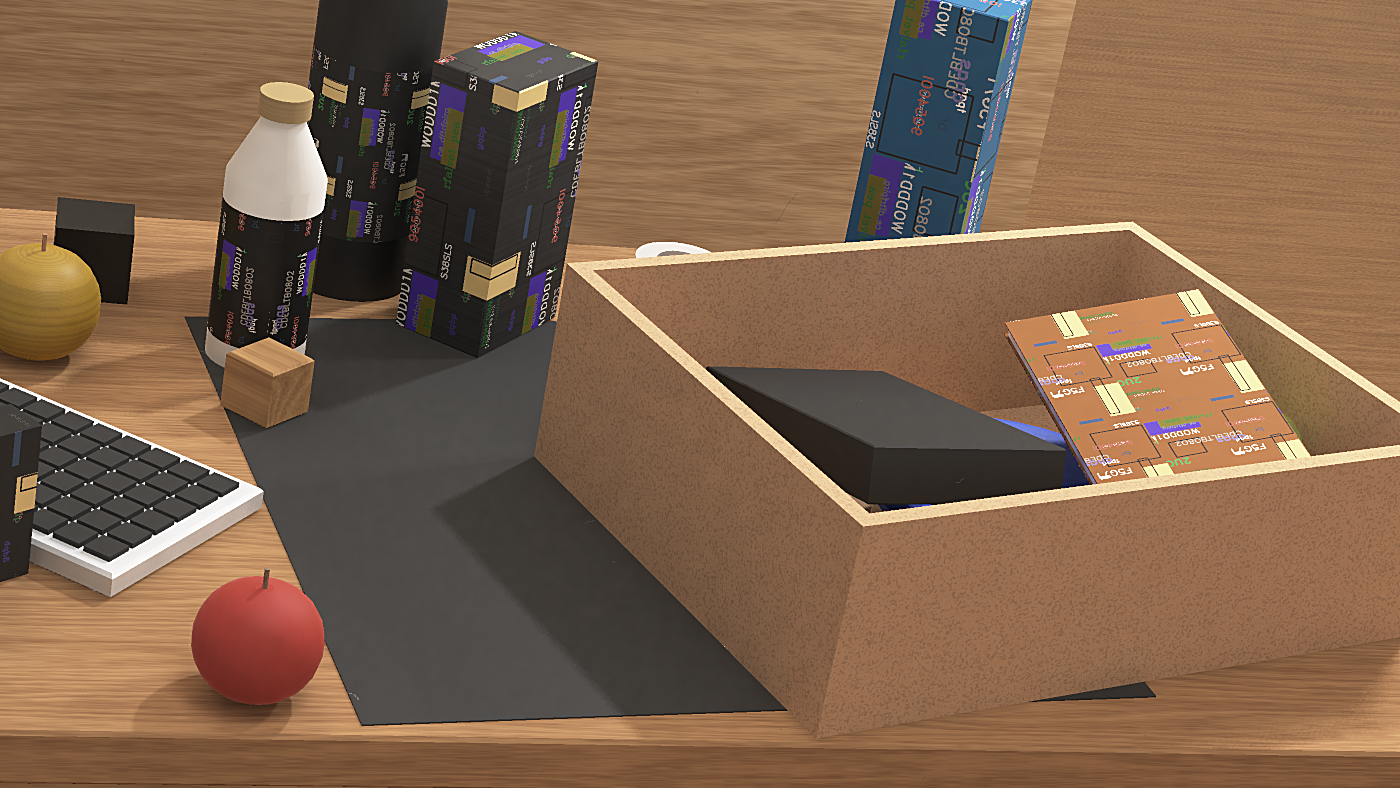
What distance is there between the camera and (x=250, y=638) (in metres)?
1.446

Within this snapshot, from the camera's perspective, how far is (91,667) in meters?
1.484

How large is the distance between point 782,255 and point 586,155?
0.516 metres

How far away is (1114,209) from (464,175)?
10.528 ft

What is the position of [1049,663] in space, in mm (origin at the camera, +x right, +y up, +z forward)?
(179, -138, 1602)

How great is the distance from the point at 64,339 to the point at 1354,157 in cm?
393.3

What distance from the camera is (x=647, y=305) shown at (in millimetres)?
1738

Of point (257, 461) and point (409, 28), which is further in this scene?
point (409, 28)

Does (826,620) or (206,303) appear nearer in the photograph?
(826,620)

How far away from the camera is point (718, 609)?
5.268 feet

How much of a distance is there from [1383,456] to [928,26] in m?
0.454

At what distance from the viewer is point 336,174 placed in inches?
73.69

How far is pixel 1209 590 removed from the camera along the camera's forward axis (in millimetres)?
1641

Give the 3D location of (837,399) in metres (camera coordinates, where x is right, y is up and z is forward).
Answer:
(0.073, -0.003, 1.667)

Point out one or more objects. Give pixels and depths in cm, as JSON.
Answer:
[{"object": "block", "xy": [99, 241], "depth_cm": 182.6}, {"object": "box", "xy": [495, 191], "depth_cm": 181.9}]

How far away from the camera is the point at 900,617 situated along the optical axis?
1530mm

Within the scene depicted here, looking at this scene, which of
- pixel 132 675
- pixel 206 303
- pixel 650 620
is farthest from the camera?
pixel 206 303

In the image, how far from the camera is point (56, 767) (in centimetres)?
143.7
